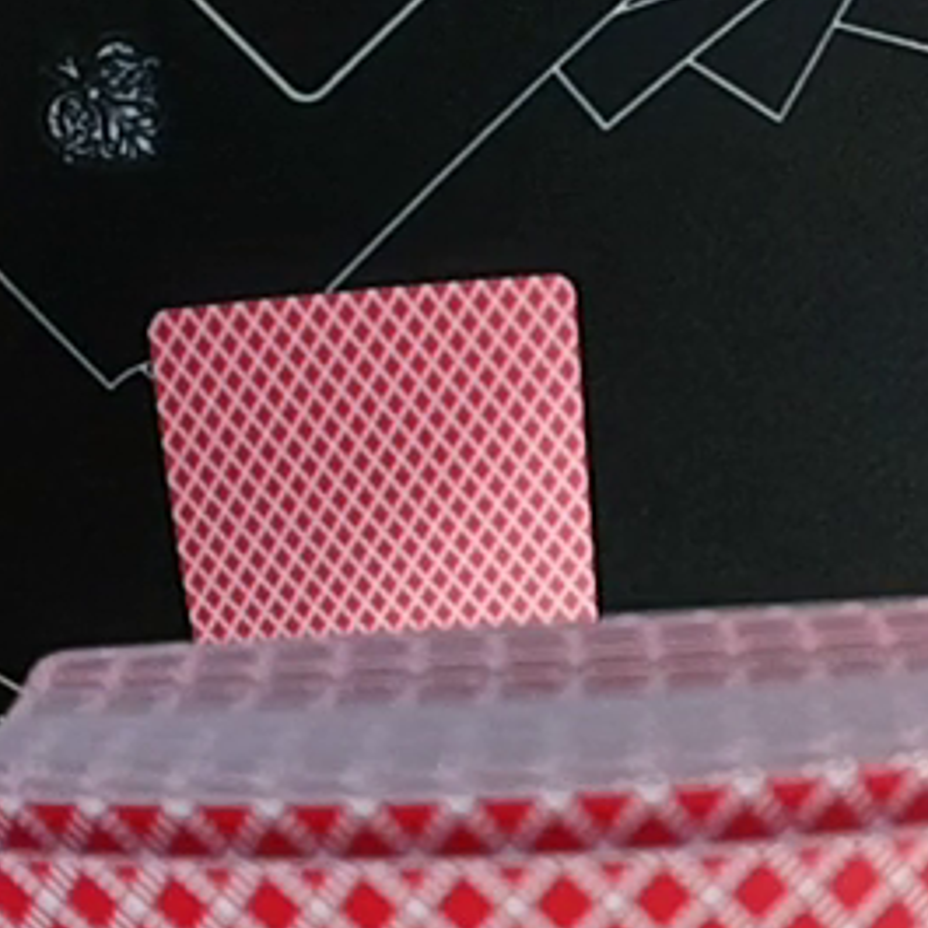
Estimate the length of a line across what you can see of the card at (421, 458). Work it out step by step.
Actual size ≈ 6.2 cm
Edges: (171, 478), (583, 446)
Apparent size = sqrt((583 - 171)^2 + (478 - 446)^2) = 413 px
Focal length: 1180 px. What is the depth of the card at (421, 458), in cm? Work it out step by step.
Distance = focal length * actual size / apparent size = 1180 * 6.2 / 413 = 17.7 cm
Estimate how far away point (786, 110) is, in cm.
17.1
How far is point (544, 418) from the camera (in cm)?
17.5
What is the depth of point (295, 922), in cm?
4.3
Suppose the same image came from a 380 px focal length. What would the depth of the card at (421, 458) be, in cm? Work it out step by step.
Distance = focal length * actual size / apparent size = 380 * 6.2 / 413 = 5.7 cm
